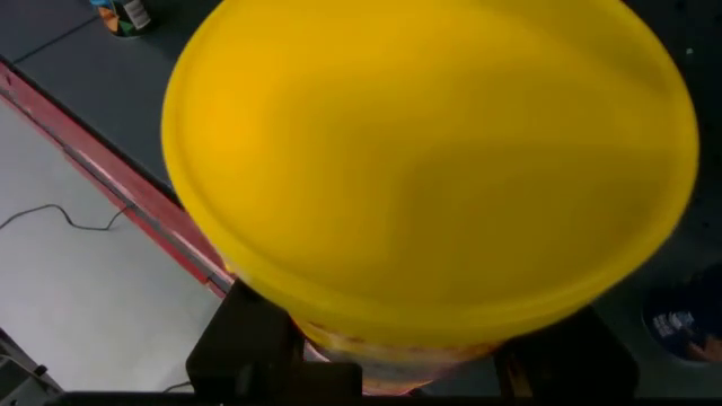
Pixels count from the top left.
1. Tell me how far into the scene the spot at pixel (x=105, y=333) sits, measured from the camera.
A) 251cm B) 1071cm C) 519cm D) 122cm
D
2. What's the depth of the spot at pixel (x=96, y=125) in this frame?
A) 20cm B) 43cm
B
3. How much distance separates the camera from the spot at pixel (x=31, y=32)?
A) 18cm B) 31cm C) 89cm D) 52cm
D
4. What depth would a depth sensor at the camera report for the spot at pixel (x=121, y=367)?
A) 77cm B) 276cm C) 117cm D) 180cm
C
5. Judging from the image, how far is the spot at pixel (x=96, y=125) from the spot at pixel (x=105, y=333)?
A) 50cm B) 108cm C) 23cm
B
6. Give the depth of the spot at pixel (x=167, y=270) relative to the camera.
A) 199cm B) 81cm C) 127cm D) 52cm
C
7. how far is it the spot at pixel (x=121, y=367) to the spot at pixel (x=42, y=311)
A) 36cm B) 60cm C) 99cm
A
